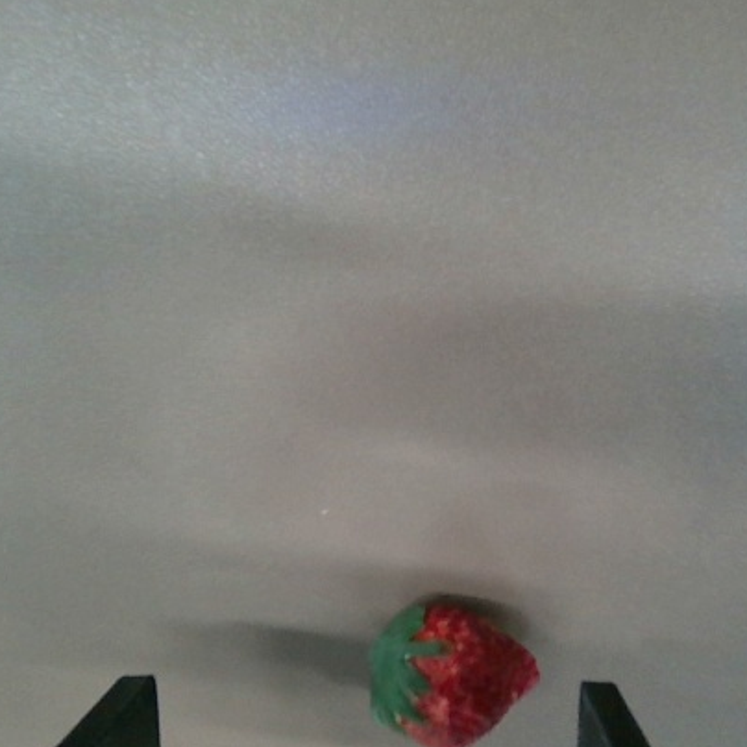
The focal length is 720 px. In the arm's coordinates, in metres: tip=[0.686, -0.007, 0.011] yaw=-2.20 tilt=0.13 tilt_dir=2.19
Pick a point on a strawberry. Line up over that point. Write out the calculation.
Strawberry: at (448, 673)
Going straight down, the gripper lands at: (375, 696)
Error right in the picture: about 0.016 m
Error up in the picture: about 0.013 m
Picture right, in the arm's axes = (cos(yaw), sin(yaw)) = (cos(-2.20), sin(-2.20)) = (-0.589, -0.808)
Picture up, in the arm's axes = (-sin(yaw), cos(yaw)) = (0.808, -0.589)
Move = error right * picture right + error up * picture up = 0.016 * (-0.589, -0.808) + 0.013 * (0.808, -0.589) = (0.001, -0.021) m
Goal = tip + move = (0.686, -0.007) + (0.001, -0.021) = (0.687, -0.028) m
Distance to move = sqrt(0.001^2 + (-0.021)^2) = 0.021 m
Already lined up (within 0.02 m)? 0.021 >= 0.02, so no
